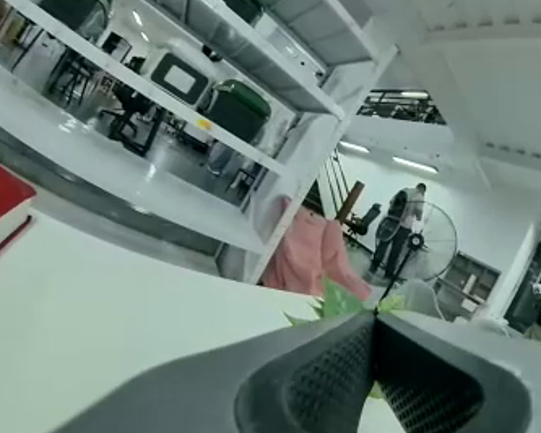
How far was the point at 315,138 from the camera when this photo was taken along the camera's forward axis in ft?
5.346

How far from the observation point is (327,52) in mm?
1425

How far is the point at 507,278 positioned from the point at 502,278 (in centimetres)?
9.7

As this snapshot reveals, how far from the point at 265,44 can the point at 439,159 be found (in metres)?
4.310

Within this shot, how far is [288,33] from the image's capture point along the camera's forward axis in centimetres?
143.3

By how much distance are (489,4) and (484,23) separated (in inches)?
7.93

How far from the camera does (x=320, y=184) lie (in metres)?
5.026

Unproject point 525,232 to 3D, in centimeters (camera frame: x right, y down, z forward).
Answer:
(382.0, 37.3, 239.7)

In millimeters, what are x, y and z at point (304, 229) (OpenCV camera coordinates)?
(240, 96, 1787)

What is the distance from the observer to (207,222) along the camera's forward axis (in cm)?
126.8

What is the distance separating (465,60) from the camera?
5.032 ft

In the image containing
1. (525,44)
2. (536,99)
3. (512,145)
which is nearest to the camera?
(525,44)

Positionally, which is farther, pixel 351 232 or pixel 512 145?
pixel 351 232

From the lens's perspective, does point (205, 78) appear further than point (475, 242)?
No

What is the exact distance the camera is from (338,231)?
6.266ft

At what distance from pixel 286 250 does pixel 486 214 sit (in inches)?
147.72

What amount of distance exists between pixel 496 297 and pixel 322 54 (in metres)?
4.042

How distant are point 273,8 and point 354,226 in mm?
4163

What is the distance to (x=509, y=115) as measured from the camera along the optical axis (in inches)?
64.93

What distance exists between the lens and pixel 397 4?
56.33 inches

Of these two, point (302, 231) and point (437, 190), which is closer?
point (302, 231)

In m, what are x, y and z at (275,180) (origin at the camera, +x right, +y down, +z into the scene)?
(0.027, -0.238, 1.675)

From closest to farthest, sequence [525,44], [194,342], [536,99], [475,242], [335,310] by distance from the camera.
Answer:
[335,310] → [194,342] → [525,44] → [536,99] → [475,242]
